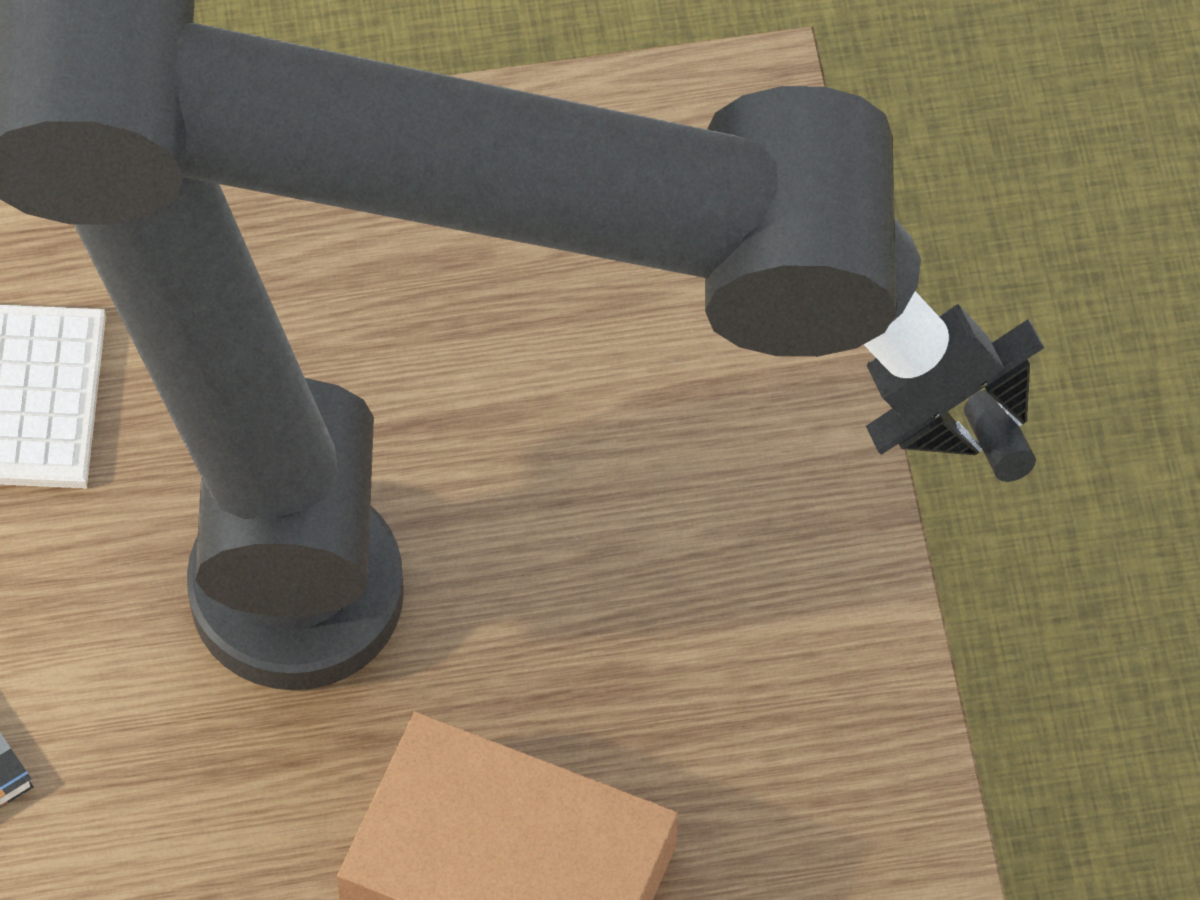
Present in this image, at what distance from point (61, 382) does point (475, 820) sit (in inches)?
17.14

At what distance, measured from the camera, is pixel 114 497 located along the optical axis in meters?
2.87

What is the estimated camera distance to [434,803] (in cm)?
271.3

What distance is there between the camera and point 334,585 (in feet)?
8.84

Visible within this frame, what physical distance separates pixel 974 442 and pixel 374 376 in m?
0.48

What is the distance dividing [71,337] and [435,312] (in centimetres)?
24.5

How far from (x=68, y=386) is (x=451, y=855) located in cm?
43.9

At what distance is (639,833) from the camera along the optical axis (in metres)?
2.71

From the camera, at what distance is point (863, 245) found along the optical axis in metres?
2.39

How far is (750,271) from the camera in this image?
238.0 cm

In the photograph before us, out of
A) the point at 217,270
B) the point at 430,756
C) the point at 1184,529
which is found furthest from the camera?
the point at 1184,529

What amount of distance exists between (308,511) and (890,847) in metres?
0.44

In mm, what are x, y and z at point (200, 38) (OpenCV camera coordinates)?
(-209, -216, 2275)

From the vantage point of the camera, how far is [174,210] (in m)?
2.34

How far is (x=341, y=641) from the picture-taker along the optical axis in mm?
2790

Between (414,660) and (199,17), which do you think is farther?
(199,17)

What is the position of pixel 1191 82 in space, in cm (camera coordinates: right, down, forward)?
(53.4, -33.2, 392.0)

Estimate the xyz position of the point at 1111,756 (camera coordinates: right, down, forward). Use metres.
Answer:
(0.426, 0.255, 3.618)

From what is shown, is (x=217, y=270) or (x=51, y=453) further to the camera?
(x=51, y=453)

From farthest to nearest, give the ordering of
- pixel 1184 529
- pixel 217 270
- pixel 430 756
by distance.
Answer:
pixel 1184 529
pixel 430 756
pixel 217 270

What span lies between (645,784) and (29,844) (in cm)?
39.4

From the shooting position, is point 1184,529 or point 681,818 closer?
point 681,818

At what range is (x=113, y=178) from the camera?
2.26m
